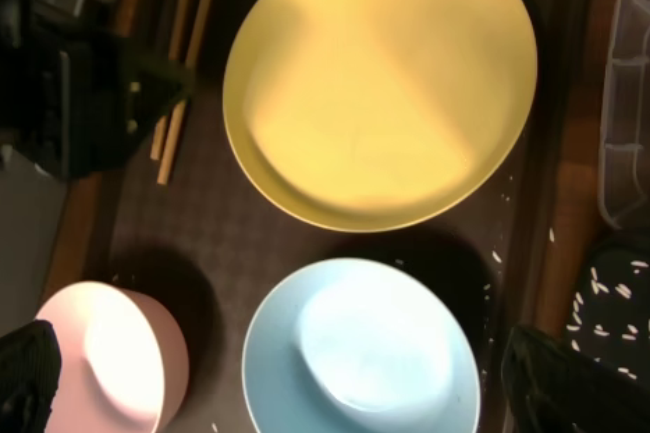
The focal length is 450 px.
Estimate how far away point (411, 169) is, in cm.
26.8
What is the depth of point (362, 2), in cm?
29.1
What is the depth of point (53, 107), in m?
0.192
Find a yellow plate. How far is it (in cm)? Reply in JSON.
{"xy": [380, 78], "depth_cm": 28.2}
